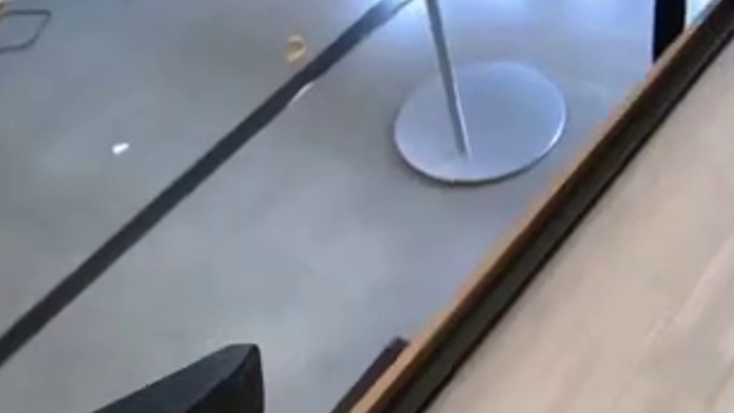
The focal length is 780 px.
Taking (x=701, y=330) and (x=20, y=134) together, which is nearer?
(x=701, y=330)

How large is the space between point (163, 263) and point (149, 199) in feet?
0.81

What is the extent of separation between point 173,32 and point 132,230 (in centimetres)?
87.5

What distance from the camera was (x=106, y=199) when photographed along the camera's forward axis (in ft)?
6.95

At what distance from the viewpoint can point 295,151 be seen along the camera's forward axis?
2.05 metres

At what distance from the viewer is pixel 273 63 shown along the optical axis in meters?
2.35

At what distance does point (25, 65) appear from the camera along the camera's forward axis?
270.6 centimetres

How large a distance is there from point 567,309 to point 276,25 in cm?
215.7

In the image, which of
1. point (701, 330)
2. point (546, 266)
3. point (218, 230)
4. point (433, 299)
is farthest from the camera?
point (218, 230)

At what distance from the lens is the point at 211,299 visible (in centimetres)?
177.7

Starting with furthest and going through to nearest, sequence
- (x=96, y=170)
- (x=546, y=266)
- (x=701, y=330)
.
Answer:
(x=96, y=170), (x=546, y=266), (x=701, y=330)

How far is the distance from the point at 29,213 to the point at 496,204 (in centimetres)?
127.3

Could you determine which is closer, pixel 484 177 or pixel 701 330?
pixel 701 330

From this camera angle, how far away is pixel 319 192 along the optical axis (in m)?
1.93

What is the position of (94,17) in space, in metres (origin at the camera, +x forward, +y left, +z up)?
(2.805, 0.942, 0.654)

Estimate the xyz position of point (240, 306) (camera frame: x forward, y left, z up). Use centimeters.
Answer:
(173.6, 27.8, -22.5)

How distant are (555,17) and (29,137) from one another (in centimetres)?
159.5

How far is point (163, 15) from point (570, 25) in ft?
4.50

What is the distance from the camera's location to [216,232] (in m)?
1.92

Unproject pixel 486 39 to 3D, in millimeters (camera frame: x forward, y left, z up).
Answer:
(2188, -341, 469)

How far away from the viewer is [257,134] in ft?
7.01

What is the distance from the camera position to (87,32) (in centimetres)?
275.0

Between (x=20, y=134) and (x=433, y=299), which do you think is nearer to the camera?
(x=433, y=299)
